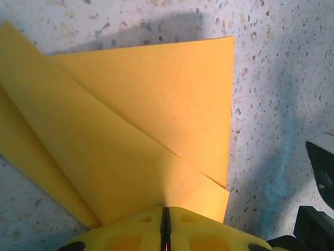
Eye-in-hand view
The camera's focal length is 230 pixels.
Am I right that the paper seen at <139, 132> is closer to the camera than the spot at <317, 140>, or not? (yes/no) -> yes
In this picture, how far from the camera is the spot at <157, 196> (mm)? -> 86 mm
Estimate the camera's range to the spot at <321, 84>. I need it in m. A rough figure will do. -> 0.18 m
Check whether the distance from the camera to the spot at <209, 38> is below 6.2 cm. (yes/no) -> no
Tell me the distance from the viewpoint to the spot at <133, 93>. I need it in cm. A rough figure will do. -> 7 cm
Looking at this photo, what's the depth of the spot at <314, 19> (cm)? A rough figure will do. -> 15 cm
